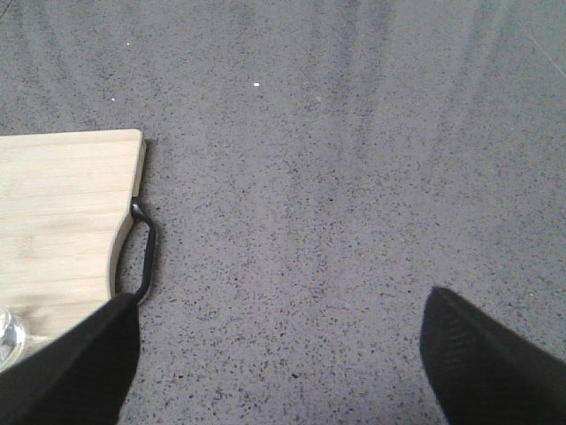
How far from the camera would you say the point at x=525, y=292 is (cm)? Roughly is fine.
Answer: Approximately 32 centimetres.
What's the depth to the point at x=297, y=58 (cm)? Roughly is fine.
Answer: Approximately 52 centimetres.
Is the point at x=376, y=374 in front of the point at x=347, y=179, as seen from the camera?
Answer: Yes.
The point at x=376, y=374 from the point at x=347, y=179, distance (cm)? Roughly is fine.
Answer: Approximately 17 centimetres.
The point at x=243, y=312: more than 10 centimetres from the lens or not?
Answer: Yes.
